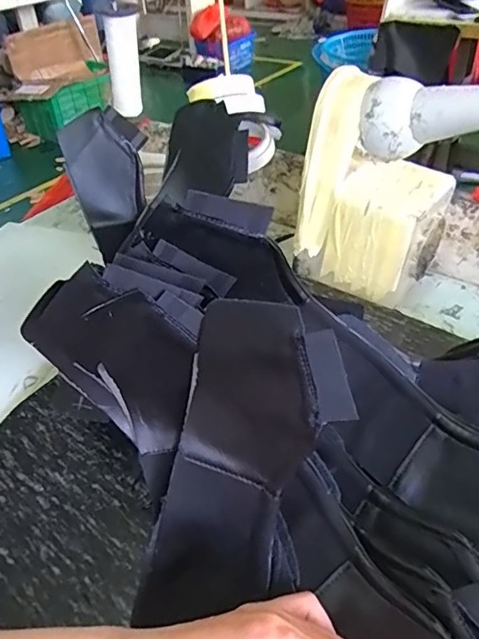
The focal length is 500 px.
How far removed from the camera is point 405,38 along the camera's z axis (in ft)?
5.276

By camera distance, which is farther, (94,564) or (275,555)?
(94,564)

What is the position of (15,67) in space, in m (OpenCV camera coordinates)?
(-1.041, -1.173, 2.362)

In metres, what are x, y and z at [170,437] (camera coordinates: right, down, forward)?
(-0.043, 0.075, 0.316)

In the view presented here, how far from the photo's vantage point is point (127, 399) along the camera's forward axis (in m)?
0.307

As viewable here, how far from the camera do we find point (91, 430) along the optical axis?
1.359ft

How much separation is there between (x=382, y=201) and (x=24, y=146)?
102.68 inches

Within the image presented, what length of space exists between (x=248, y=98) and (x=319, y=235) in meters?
0.230

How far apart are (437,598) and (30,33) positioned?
2620 mm

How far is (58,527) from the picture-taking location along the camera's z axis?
1.157 feet

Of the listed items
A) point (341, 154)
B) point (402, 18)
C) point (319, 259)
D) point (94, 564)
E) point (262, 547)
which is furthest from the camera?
point (402, 18)

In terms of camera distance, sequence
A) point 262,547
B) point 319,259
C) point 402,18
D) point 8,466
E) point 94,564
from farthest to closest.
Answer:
point 402,18, point 319,259, point 8,466, point 94,564, point 262,547

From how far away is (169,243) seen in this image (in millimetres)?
293

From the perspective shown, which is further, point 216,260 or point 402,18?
point 402,18

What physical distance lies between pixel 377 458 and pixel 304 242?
0.256 meters

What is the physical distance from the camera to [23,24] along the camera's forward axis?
2148 millimetres

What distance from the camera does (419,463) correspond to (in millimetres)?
337

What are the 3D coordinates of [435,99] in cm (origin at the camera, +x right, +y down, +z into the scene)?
(16.0, -17.9, 41.7)

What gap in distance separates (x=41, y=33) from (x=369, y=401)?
8.352 feet

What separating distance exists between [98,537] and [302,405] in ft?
0.621

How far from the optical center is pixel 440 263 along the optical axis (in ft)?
1.892

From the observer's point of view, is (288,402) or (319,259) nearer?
(288,402)

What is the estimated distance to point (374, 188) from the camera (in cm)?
48.0
